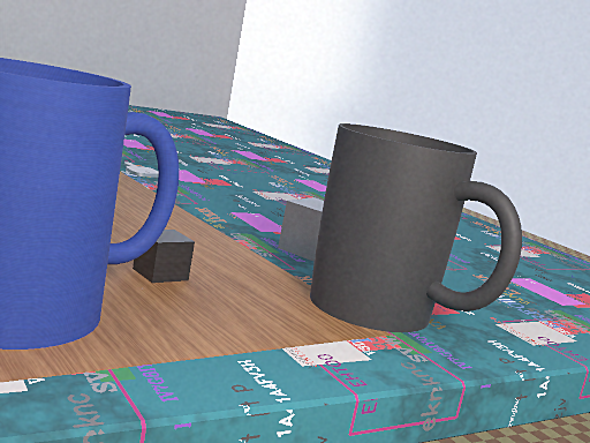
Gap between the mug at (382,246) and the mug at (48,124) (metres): 0.083 meters
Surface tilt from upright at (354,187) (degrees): 1°
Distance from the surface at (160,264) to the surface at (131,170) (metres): 0.288 meters
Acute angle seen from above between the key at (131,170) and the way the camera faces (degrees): 42°
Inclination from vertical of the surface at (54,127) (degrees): 0°
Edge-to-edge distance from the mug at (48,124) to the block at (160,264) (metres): 0.023 meters
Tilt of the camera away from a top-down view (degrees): 77°
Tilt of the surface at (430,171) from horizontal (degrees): 90°
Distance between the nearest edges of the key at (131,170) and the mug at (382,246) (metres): 0.276 meters
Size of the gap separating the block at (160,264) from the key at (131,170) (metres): 0.252 meters
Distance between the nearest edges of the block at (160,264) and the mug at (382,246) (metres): 0.067 meters
